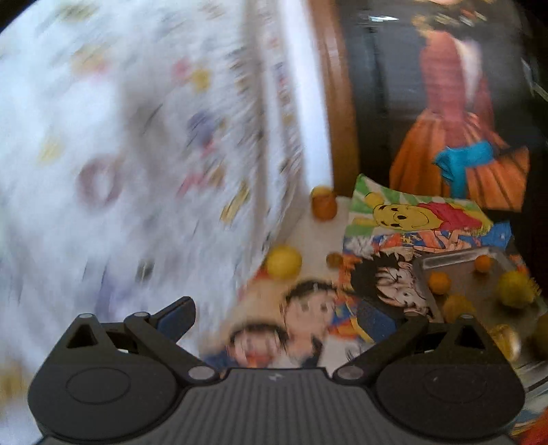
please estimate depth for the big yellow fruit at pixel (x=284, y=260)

Maybe 40.3 cm.

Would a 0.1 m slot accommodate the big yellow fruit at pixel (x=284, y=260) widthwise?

Yes

